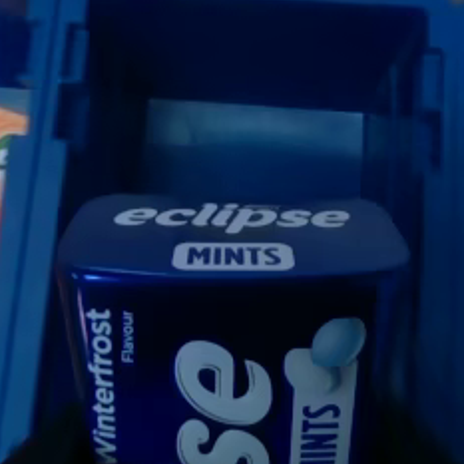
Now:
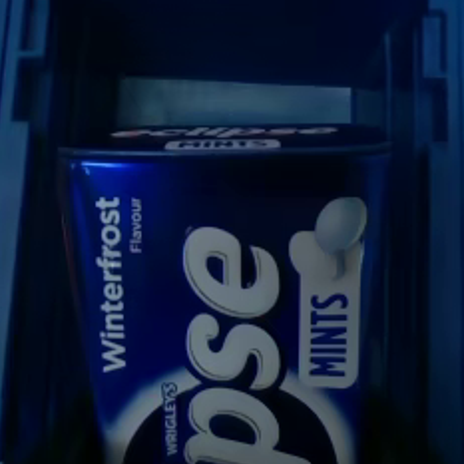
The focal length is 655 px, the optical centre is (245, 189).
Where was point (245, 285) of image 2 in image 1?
moved
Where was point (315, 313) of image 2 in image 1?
moved
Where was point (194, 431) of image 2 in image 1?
moved
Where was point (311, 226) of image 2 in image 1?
moved
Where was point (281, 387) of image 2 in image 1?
moved
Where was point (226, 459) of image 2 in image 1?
moved
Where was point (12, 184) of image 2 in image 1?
[50, 196]
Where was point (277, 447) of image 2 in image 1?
moved
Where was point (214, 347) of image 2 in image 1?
moved
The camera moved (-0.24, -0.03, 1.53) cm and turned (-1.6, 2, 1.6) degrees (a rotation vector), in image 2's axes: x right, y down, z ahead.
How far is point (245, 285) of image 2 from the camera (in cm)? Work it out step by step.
Same point in image 1: it moved, so can't triangulate
Depth by eye ≈ 7.0 cm
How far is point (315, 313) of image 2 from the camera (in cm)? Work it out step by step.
Same point in image 1: it moved, so can't triangulate
Depth by eye ≈ 7.1 cm
